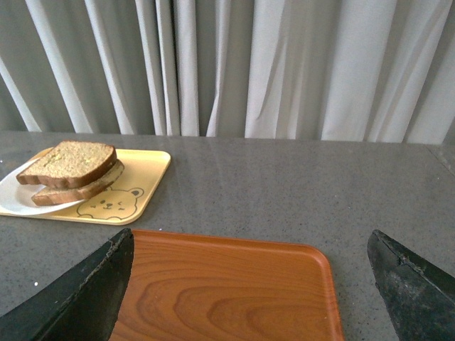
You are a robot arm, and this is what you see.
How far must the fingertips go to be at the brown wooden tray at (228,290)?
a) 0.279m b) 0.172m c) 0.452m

a) 0.279m

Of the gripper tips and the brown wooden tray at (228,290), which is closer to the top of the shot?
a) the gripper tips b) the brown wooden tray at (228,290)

a) the gripper tips

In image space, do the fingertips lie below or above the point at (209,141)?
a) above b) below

b) below

